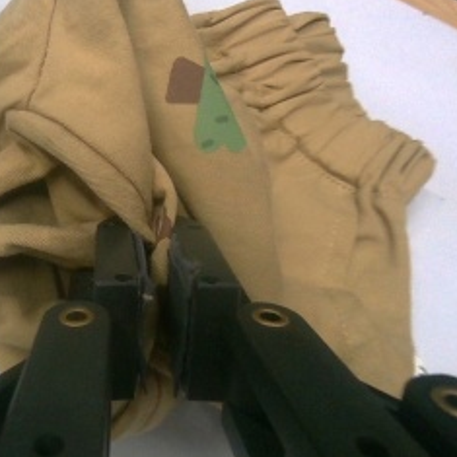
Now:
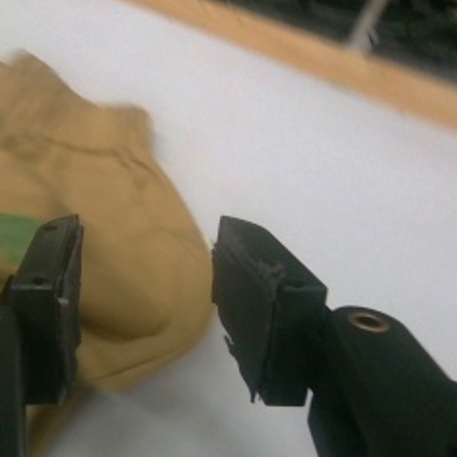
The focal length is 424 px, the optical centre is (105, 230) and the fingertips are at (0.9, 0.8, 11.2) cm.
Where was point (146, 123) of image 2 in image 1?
[426, 174]
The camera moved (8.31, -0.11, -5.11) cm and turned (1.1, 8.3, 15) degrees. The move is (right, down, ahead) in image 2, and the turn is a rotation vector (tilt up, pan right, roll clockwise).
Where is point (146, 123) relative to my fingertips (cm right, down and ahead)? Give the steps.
Same point in image 1: (426, 174)
Lens distortion: small
With the camera's turn undone = (426, 174) rotated by (-1.1, -8.3, -15) degrees = (317, 120)
Shift in x = 317 - 146 = 171 px
Pixels from centre = 317 - 105 = 212 px
Depth = (focal length × move right - pixels from centre × move ahead) / shift = (424 × 8.31 - 212 × (-5.11)) / 171 = (3523.44 - (-1083.32)) / 171 = 4606.76 / 171 = 26.9 cm
Right of the camera = (x - centre x) × depth / focal length = (146 - 105) × 26.9 / 424 = 2.6 cm
Down from the camera = (y - centre y) × depth / focal length = (123 - 230) × 26.9 / 424 = -6.8 cm
Offset = (right, down, depth) - fingertips = (2.6, -6.8, 26.9) - (0.9, 0.8, 11.2) = (1.7, -7.6, 15.7) cm
Would closing now pinch that exact spot? no
